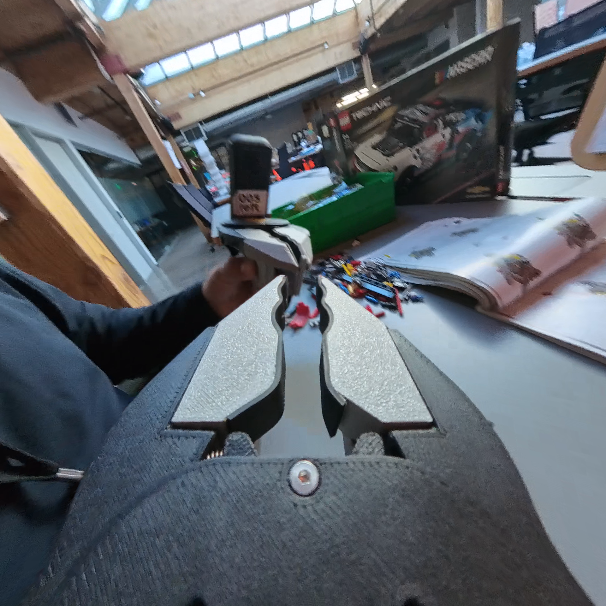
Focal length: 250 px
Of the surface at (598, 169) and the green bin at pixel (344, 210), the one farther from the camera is the green bin at pixel (344, 210).
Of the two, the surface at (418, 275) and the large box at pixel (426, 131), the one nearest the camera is the surface at (418, 275).
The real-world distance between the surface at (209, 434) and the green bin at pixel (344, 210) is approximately fifty-eight centimetres.
